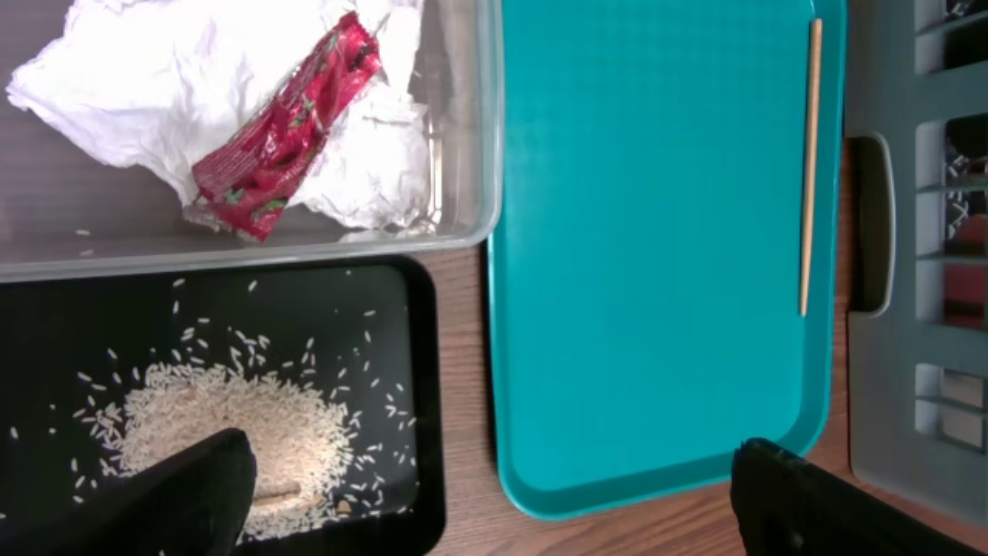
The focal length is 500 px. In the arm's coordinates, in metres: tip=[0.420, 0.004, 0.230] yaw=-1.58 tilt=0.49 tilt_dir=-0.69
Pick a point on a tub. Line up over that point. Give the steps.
Tub: pixel (482, 155)
Going straight down, the gripper lands at: (376, 303)
Gap right in the image ≈ 0.041 m
Gap up in the image ≈ 0.080 m
Image right, in the arm's axes = (cos(yaw), sin(yaw)) = (cos(-1.58), sin(-1.58)) = (-0.009, -1.000)
Image up, in the arm's axes = (-sin(yaw), cos(yaw)) = (1.000, -0.009)
Move = gap right × image right + gap up × image up = 0.041 × (-0.009, -1.000) + 0.080 × (1.000, -0.009) = (0.080, -0.042) m
New position = tip + move = (0.420, 0.004) + (0.080, -0.042) = (0.500, -0.038) m
Distance to move = √(0.080² + (-0.042)²) = 0.090 m
Already lined up (within 0.02 m)? 0.090 ≥ 0.02, so no
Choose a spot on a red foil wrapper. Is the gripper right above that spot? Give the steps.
Red foil wrapper: pixel (286, 132)
Going straight down, the gripper lands at: (376, 303)
Gap right in the image ≈ -0.048 m
Gap up in the image ≈ 0.094 m
Image right, in the arm's axes = (cos(yaw), sin(yaw)) = (cos(-1.58), sin(-1.58)) = (-0.009, -1.000)
Image up, in the arm's axes = (-sin(yaw), cos(yaw)) = (1.000, -0.009)
Move = gap right × image right + gap up × image up = -0.048 × (-0.009, -1.000) + 0.094 × (1.000, -0.009) = (0.094, 0.047) m
New position = tip + move = (0.420, 0.004) + (0.094, 0.047) = (0.514, 0.051) m
Distance to move = √(0.094² + 0.047²) = 0.105 m
Lined up (within 0.02 m)? 0.105 ≥ 0.02, so no
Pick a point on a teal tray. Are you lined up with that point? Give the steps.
Teal tray: pixel (664, 232)
Going straight down, the gripper lands at: (376, 303)
Gap right in the image ≈ 0.214 m
Gap up in the image ≈ 0.048 m
Image right, in the arm's axes = (cos(yaw), sin(yaw)) = (cos(-1.58), sin(-1.58)) = (-0.009, -1.000)
Image up, in the arm's axes = (-sin(yaw), cos(yaw)) = (1.000, -0.009)
Move = gap right × image right + gap up × image up = 0.214 × (-0.009, -1.000) + 0.048 × (1.000, -0.009) = (0.046, -0.214) m
New position = tip + move = (0.420, 0.004) + (0.046, -0.214) = (0.466, -0.210) m
Distance to move = √(0.046² + (-0.214)²) = 0.219 m
Lined up (within 0.02 m)? 0.219 ≥ 0.02, so no
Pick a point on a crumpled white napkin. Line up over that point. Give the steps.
Crumpled white napkin: pixel (139, 85)
Going straight down, the gripper lands at: (376, 303)
Gap right in the image ≈ -0.119 m
Gap up in the image ≈ 0.118 m
Image right, in the arm's axes = (cos(yaw), sin(yaw)) = (cos(-1.58), sin(-1.58)) = (-0.009, -1.000)
Image up, in the arm's axes = (-sin(yaw), cos(yaw)) = (1.000, -0.009)
Move = gap right × image right + gap up × image up = -0.119 × (-0.009, -1.000) + 0.118 × (1.000, -0.009) = (0.119, 0.118) m
New position = tip + move = (0.420, 0.004) + (0.119, 0.118) = (0.539, 0.122) m
Distance to move = √(0.119² + 0.118²) = 0.168 m
Already lined up (within 0.02 m)? 0.168 ≥ 0.02, so no
